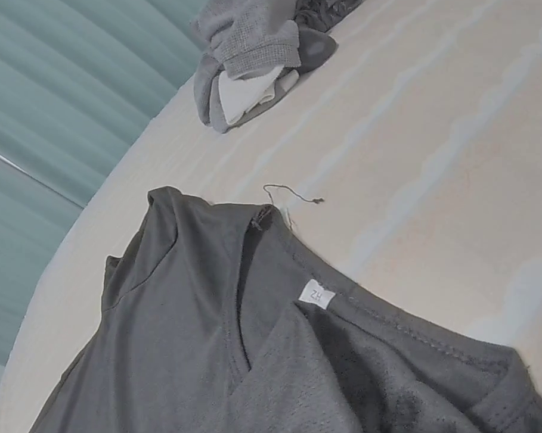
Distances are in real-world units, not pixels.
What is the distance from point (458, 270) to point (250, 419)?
10.9cm

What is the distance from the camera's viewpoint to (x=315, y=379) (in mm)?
104

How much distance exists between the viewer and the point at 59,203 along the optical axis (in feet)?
4.963

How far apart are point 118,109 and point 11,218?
0.871 m

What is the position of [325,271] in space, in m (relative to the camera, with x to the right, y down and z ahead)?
(0.029, 0.028, 0.161)

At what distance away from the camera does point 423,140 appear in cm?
17.9

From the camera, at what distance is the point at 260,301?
178 millimetres

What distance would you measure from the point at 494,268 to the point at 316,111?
215 mm

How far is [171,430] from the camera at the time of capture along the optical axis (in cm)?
15.3

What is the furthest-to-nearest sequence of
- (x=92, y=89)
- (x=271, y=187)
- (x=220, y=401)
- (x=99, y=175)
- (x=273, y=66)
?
(x=99, y=175) → (x=92, y=89) → (x=273, y=66) → (x=271, y=187) → (x=220, y=401)

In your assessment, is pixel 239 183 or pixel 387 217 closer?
pixel 387 217

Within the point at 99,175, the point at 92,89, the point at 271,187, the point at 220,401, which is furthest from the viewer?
the point at 99,175

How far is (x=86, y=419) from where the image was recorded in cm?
22.9

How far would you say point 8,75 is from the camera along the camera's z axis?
117.9 cm

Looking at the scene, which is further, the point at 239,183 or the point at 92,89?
the point at 92,89

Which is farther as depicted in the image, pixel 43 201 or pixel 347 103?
pixel 43 201

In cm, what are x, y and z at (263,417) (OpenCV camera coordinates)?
(-0.2, 8.0, 10.7)

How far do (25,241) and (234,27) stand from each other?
1.854 m

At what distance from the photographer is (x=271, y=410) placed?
0.353 ft

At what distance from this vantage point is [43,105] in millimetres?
1301

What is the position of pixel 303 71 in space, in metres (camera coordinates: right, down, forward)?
(0.039, -0.170, 0.363)

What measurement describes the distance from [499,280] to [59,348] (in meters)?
0.590

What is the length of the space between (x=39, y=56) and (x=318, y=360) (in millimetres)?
1763
